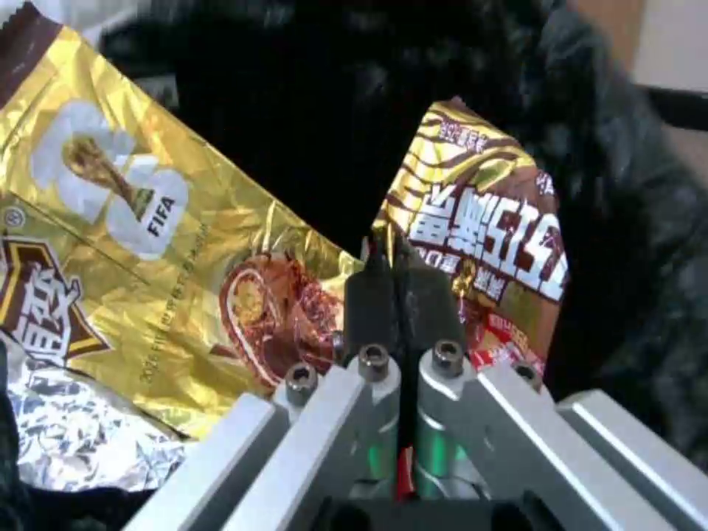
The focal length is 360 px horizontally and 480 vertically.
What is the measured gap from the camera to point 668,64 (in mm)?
626

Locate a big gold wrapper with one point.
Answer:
(147, 258)

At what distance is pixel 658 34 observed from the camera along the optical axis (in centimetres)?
61.8

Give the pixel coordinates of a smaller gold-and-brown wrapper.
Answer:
(487, 237)

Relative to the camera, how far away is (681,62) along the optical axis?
0.613 metres

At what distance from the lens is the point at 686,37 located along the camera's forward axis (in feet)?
1.954

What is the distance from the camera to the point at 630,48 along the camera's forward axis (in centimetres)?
62.2

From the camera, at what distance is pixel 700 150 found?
0.609 meters
